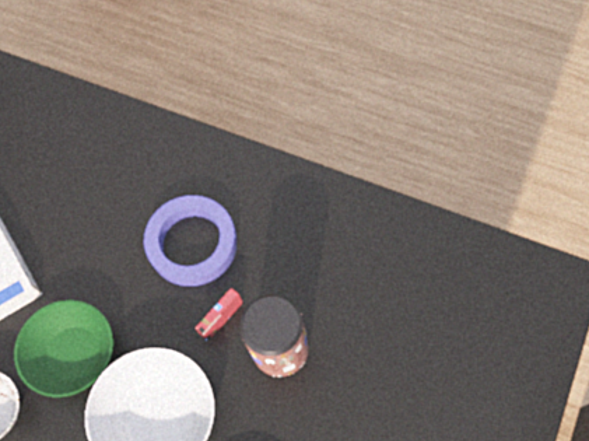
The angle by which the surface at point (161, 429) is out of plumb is 90 degrees.
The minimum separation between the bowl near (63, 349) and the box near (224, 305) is 96 mm.
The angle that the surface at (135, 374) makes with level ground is 52 degrees.
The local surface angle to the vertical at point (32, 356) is 38 degrees.
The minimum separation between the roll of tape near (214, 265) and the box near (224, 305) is 35 mm.
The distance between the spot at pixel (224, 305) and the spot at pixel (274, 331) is 119 mm.
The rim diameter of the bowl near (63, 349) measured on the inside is 108 mm.
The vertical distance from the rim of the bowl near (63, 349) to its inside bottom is 31 mm.
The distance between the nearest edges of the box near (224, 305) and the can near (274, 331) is 40 mm.
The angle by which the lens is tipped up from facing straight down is 23 degrees.
